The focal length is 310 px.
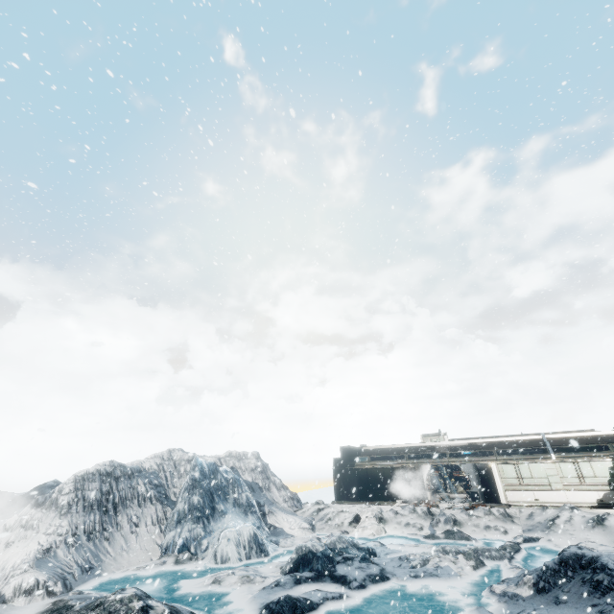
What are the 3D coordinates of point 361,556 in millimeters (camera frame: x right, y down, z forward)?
(2501, 11530, 14164)

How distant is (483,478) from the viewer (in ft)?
78.8

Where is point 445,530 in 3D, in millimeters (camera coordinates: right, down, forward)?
(9010, 14497, 19953)

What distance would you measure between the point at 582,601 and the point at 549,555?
8.62 m

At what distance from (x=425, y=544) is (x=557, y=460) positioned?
12107 millimetres

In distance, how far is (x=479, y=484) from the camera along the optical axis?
23.8 meters

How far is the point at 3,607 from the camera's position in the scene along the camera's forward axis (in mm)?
11789

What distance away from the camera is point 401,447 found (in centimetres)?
3031

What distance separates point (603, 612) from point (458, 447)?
20.4 metres

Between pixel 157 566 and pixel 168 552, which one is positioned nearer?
pixel 157 566

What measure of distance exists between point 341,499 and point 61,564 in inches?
846

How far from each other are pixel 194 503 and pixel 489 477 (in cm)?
2193

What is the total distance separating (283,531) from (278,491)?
574 centimetres

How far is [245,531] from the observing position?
58.1 feet

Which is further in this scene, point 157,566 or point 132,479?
point 132,479

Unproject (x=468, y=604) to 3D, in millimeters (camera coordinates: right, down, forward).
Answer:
(5656, 10423, 10742)

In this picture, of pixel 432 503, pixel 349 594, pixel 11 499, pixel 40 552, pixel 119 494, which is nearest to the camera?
pixel 349 594

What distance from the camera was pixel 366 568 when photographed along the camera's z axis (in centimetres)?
1334

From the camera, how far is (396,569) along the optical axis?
1375 centimetres

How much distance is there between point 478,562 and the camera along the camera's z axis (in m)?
13.9

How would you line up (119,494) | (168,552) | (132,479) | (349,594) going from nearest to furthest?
(349,594) → (168,552) → (119,494) → (132,479)

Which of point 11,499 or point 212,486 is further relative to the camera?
point 11,499

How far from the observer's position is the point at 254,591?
40.4 feet
